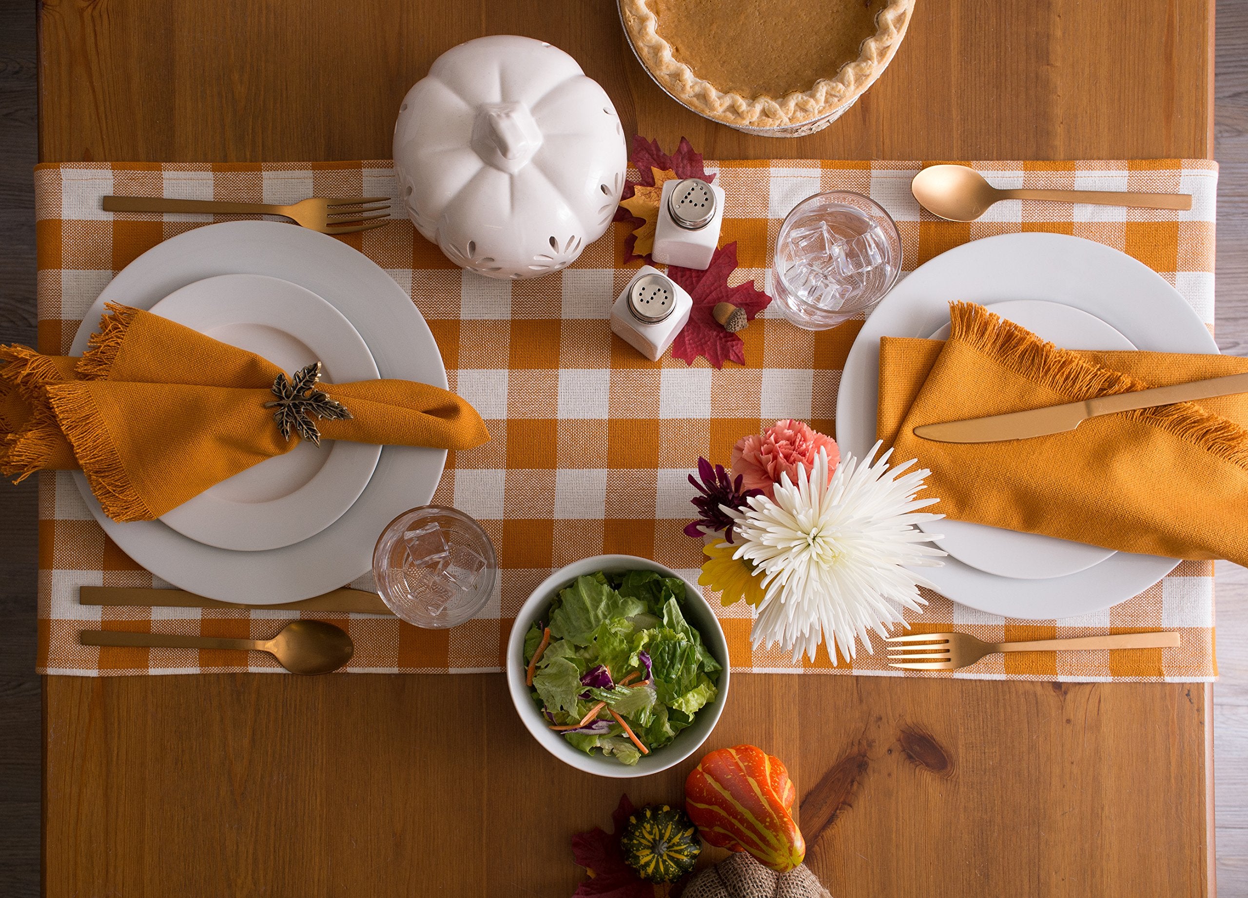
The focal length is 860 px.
The checked table runner @ column 594, row 404 less wide than 20 centimeters?
No.

How long does the gold spoon @ column 983, row 195 measure from end to end?
Lengthwise, the gold spoon @ column 983, row 195 comes in at around 20.1 centimeters.

Does the white dinner plate @ column 1008, row 282 measure wider than 12 centimeters across?
Yes.

How far off is the checked table runner @ column 594, row 404 from the gold butter knife @ column 199, row 601?
The real-world distance between the gold butter knife @ column 199, row 601 and the checked table runner @ column 594, row 404 is approximately 31.5 centimeters.

Give me the longest visible dimension of the gold dinner fork @ column 299, row 213.
The actual length of the gold dinner fork @ column 299, row 213 is close to 20.6 centimeters.

